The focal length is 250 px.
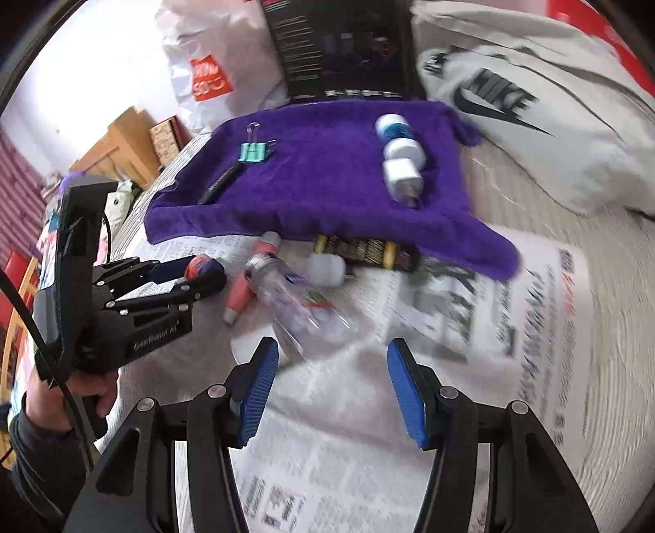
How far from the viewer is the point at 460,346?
0.496 ft

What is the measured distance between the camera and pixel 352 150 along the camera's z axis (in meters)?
0.27

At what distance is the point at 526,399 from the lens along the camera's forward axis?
0.12 metres

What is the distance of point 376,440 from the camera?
128 millimetres

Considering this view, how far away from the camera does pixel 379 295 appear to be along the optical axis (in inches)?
7.17

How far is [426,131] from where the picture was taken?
9.80 inches

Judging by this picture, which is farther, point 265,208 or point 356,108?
point 356,108

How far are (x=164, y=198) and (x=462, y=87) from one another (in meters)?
0.40

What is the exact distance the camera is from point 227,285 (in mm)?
214

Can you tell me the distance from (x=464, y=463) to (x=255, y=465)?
144 mm

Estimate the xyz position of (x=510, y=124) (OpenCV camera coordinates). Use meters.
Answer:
(0.196, -0.170, 0.185)

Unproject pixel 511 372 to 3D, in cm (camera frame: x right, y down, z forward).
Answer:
(12.3, 6.4, 13.1)

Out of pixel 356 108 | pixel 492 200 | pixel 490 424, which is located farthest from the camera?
pixel 356 108

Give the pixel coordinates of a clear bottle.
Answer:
(299,304)

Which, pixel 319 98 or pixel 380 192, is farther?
pixel 319 98

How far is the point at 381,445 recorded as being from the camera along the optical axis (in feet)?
0.41

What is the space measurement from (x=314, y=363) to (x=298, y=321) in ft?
0.12

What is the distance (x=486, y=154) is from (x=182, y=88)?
0.53 metres
